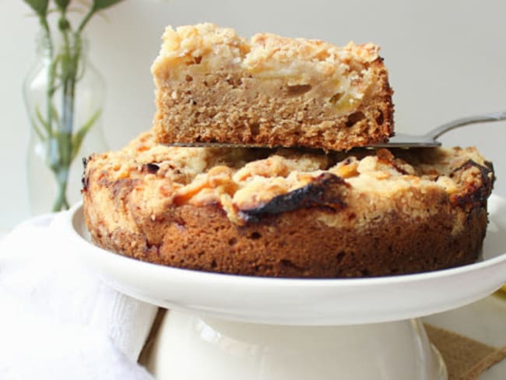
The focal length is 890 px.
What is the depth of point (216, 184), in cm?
42.4
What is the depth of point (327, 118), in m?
0.494
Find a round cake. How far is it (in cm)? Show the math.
Pixel: (288, 209)
Edge pixels: (86, 202), (484, 212)
Span in pixels = √((484 - 86)² + (212 - 202)²) = 398 px
Actual span ≈ 19.1 cm
Distance from the camera = focal length × actual span / span in pixels = 890 × 19.1 / 398 = 42.7 cm
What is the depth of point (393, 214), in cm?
42.0
